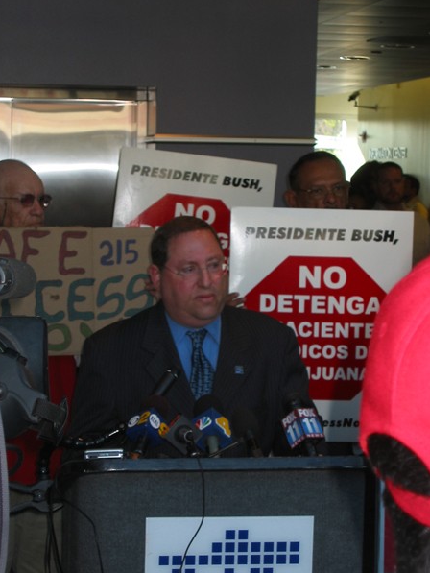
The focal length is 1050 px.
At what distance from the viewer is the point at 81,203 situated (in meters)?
7.18

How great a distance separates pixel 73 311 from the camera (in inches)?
179

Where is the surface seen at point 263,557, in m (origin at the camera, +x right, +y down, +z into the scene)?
(0.12, 0.66, 2.53)

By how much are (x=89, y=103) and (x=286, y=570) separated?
5.16 meters

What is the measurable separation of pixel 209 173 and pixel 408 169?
16.7m

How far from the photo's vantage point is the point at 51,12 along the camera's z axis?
703 cm

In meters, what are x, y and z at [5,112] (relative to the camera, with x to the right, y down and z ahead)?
(-1.42, -1.17, 7.09)

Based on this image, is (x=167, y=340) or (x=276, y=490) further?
(x=167, y=340)

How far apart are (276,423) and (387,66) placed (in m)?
14.2

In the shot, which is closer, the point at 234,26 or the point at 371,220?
the point at 371,220

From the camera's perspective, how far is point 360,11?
11213mm

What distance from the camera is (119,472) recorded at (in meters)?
2.51

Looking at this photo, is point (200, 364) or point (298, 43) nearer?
point (200, 364)

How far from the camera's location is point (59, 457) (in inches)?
167

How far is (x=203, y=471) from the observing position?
99.1 inches

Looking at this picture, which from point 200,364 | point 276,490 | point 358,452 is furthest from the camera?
point 200,364

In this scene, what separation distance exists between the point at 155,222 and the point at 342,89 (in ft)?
60.5

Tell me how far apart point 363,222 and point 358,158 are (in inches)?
917

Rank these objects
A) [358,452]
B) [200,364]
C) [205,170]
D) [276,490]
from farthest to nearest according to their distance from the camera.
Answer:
[205,170]
[200,364]
[358,452]
[276,490]

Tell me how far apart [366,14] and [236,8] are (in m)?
4.55

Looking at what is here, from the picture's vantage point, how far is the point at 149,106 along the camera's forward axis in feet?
23.7

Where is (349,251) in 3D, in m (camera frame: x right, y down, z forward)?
(0.55, -0.14, 4.30)

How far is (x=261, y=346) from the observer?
12.9 ft
